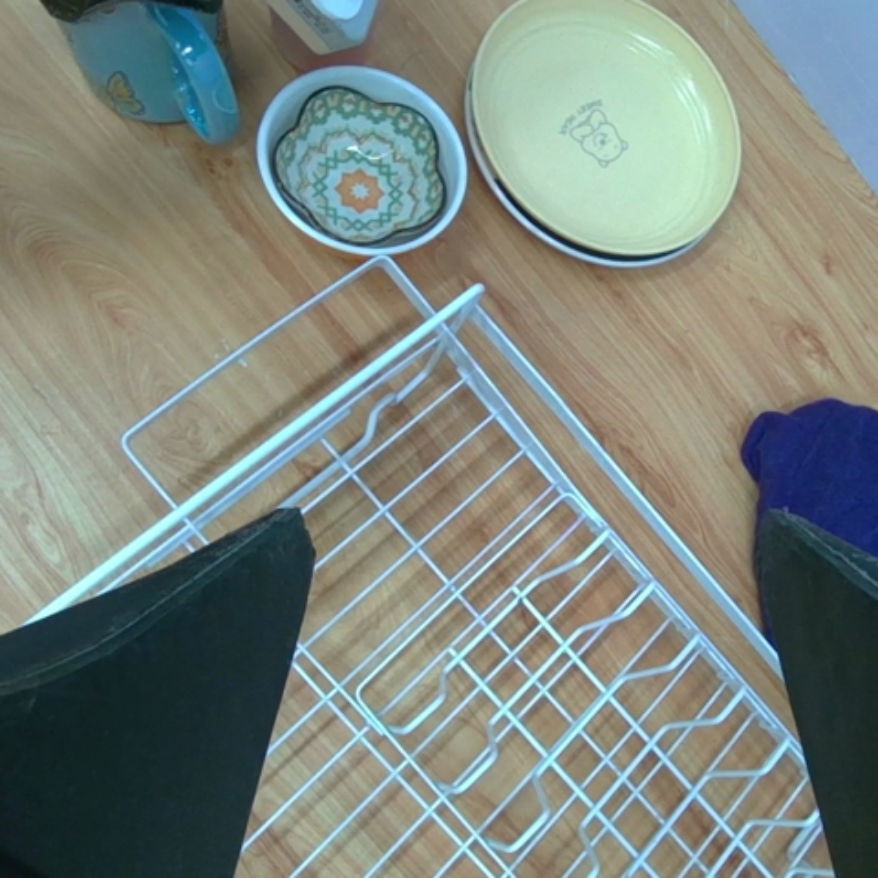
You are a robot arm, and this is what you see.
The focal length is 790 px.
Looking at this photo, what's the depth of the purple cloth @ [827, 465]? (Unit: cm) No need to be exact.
54 cm.
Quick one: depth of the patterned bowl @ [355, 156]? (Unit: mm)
Roughly 487 mm.
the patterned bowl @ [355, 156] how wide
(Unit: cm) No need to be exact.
My estimate is 10 cm.
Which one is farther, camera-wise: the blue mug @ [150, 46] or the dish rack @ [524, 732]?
The dish rack is further away.
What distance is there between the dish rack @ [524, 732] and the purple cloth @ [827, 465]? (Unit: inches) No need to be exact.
Around 11 in, point to point.
